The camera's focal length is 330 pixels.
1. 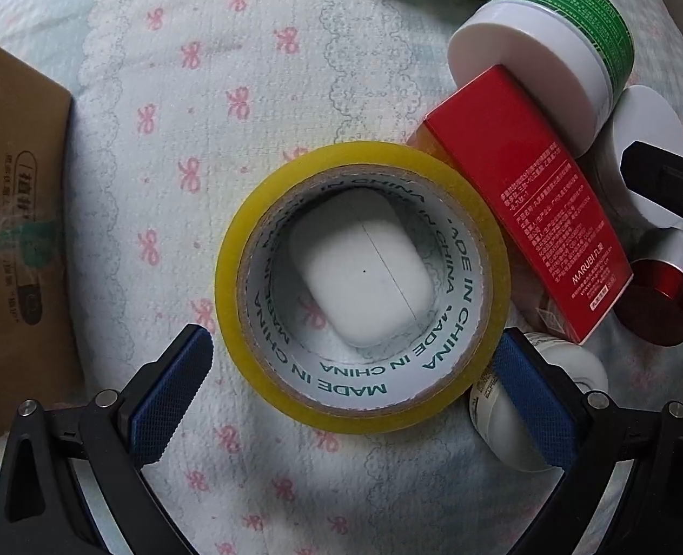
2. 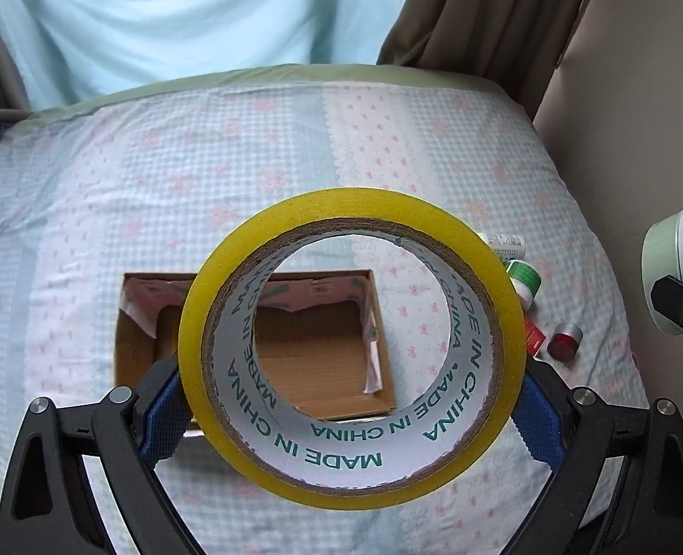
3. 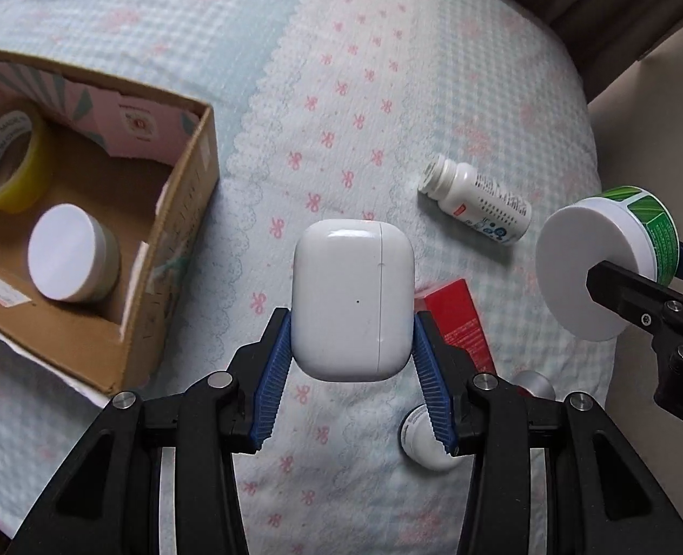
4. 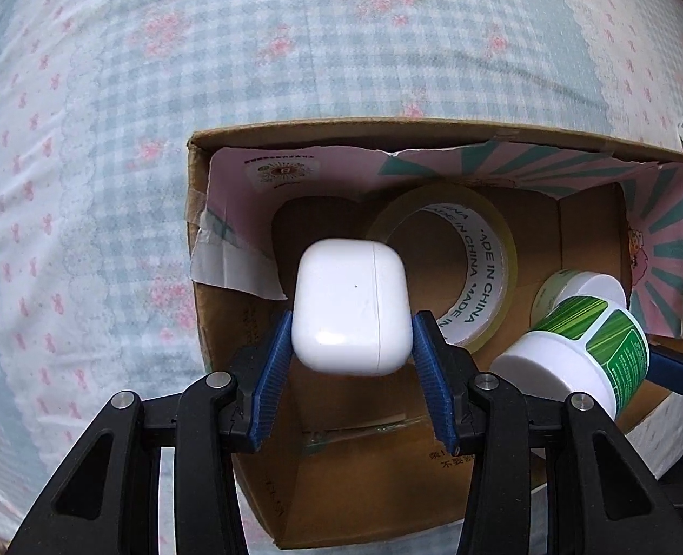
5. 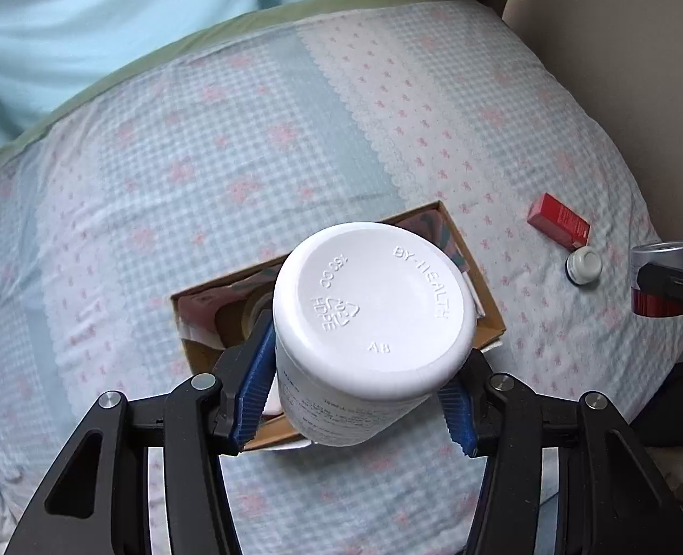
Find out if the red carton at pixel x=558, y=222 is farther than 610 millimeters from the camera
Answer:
No
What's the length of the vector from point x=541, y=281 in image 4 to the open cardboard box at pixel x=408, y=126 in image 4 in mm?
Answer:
177 millimeters
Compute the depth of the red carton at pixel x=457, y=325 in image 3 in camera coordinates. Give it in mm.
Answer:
248 millimeters
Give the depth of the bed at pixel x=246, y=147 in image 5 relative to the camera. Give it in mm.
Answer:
459 millimeters
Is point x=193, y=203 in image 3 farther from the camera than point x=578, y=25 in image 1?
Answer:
Yes
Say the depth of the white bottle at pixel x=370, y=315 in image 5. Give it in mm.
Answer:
77 millimeters
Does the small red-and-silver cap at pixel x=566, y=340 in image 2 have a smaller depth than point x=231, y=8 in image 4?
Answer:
No
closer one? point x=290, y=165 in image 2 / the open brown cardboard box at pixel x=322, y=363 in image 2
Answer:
The open brown cardboard box at pixel x=322, y=363 in image 2
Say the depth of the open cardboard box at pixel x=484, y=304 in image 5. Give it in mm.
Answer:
344 millimeters
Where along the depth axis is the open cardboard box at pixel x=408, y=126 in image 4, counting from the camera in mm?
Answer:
98 millimeters
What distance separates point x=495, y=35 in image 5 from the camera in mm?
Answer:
546 millimeters
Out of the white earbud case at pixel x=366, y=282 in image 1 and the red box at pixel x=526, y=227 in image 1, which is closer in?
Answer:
The red box
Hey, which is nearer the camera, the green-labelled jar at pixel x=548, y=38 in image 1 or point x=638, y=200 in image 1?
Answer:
The green-labelled jar at pixel x=548, y=38 in image 1
